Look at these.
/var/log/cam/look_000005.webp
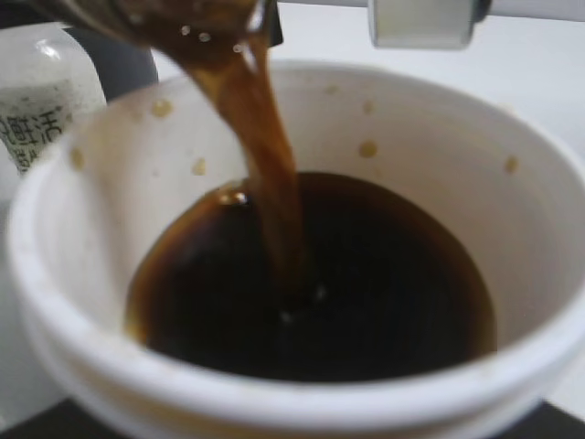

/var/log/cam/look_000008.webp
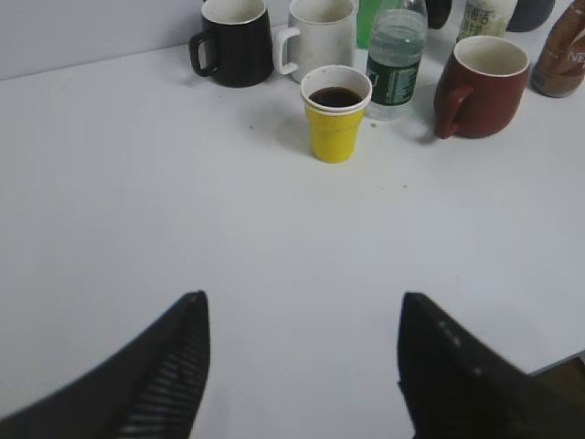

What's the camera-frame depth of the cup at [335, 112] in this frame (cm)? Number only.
43.3
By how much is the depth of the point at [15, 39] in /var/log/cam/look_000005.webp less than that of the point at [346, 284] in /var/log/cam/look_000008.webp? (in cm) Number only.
18.0
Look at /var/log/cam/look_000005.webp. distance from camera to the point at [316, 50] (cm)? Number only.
47.5
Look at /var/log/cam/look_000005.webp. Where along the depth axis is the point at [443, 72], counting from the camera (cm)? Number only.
43.1
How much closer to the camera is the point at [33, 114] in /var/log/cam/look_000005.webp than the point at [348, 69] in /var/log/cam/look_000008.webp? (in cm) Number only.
25.5
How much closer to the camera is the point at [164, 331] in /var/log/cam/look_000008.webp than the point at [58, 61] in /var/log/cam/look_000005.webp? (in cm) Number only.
12.8
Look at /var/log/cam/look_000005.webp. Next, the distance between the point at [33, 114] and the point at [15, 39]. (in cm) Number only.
3.5
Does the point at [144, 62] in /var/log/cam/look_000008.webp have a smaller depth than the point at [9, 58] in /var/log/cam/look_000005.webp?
No.
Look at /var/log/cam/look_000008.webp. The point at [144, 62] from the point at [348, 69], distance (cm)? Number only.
31.4
